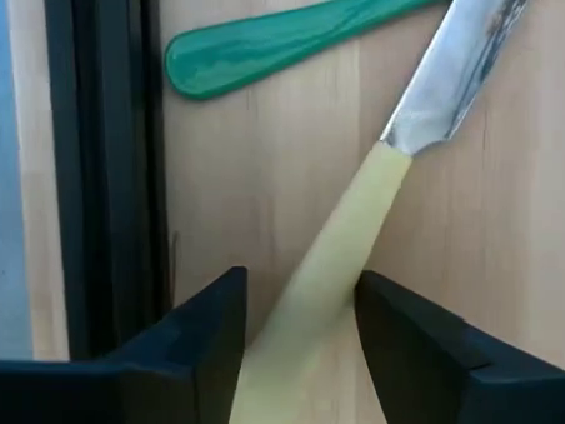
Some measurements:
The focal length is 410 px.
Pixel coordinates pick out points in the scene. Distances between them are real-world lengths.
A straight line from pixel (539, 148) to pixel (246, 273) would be 3 in long.
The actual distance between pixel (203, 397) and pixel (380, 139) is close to 3 in.
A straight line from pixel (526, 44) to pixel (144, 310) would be 5 in long.
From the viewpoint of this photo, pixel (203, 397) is 2 in away.
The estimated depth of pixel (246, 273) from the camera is 4 in.
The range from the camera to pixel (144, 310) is 4 in.
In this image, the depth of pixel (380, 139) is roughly 4 in.
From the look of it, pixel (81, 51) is 4 in from the camera.
